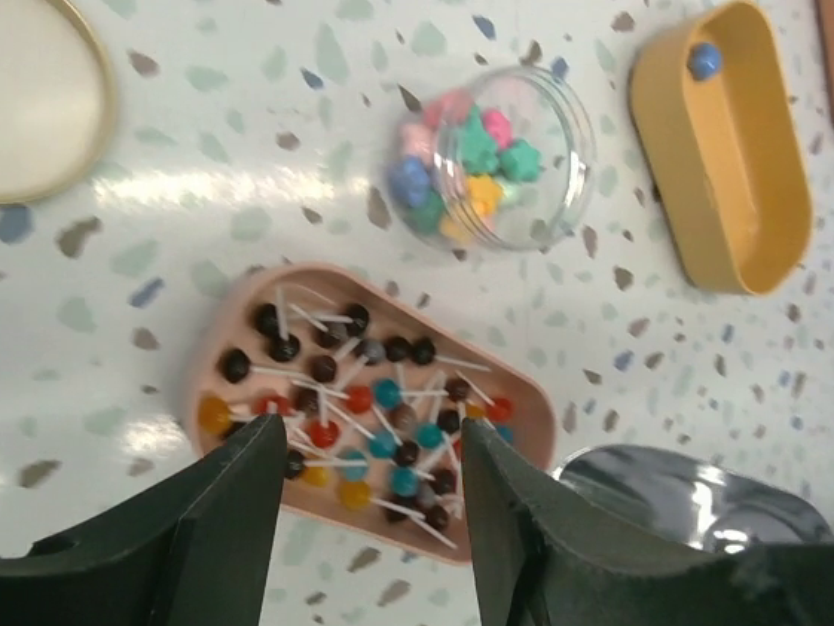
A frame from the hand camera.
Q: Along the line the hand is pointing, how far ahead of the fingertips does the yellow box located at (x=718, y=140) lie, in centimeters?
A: 29.9 centimeters from the fingertips.
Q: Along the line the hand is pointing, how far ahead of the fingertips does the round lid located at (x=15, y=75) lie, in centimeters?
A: 13.3 centimeters from the fingertips.
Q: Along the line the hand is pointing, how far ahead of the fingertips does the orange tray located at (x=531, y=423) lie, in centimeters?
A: 9.6 centimeters from the fingertips.
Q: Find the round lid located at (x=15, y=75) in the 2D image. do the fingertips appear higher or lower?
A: In the 2D image, the fingertips appear lower than the round lid located at (x=15, y=75).
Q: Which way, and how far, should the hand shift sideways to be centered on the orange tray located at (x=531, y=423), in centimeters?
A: That's 8.0 centimeters right.
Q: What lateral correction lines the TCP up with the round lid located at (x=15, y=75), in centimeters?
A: I'd say 13.5 centimeters left.
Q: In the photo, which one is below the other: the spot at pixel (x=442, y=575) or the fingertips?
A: In the photo, the spot at pixel (x=442, y=575) is below the fingertips.
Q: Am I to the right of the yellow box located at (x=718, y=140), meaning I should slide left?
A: No
